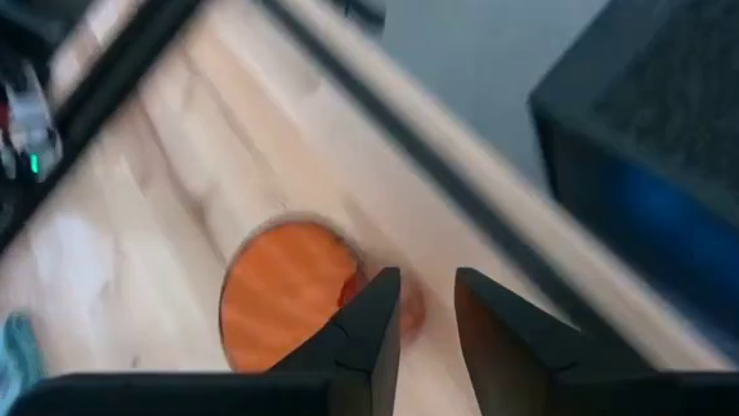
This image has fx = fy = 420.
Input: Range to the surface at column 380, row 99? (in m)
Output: About 0.343 meters.
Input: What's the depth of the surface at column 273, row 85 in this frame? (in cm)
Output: It's about 41.4 centimeters away.
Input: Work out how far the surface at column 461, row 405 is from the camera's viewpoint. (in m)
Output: 0.265 meters.
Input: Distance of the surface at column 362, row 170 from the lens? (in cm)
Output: Close to 34.3 centimeters.
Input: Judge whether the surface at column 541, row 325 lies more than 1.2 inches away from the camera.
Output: Yep
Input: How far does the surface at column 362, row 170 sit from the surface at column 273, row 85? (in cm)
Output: Best guess: 14.5 centimeters.
